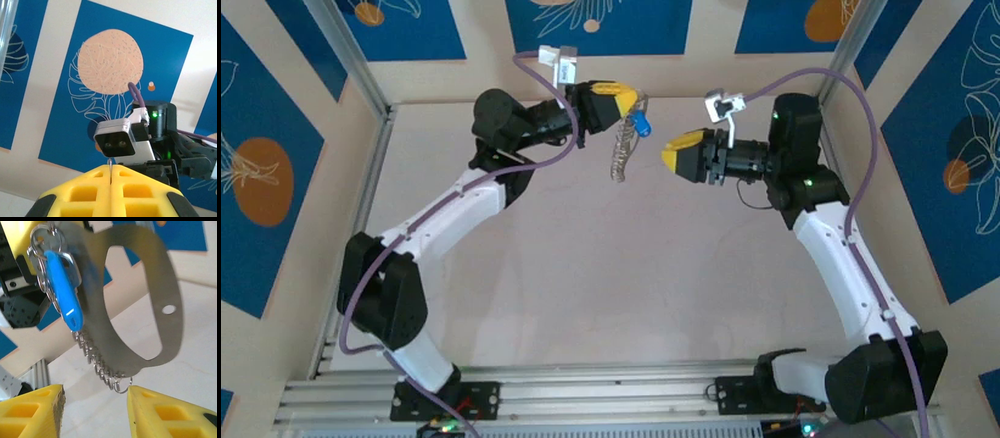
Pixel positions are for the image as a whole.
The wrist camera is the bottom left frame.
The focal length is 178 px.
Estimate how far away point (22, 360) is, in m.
0.85
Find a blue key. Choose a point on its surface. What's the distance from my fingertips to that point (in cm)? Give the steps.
Where the fingertips would meet: pixel (96, 392), depth ≈ 9.4 cm
Blue key: pixel (62, 289), depth ≈ 9.9 cm
Ahead = object depth − fingertip depth = 9.9 − 9.4 = 0.5 cm
Right of the fingertips ≈ -1.8 cm
Down from the fingertips ≈ -5.6 cm
Total distance = √(ahead² + right² + down²) = √(0.5² + (-1.8)² + (-5.6)²) = 5.9 cm
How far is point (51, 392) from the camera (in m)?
0.08
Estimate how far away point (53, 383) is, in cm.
70.0
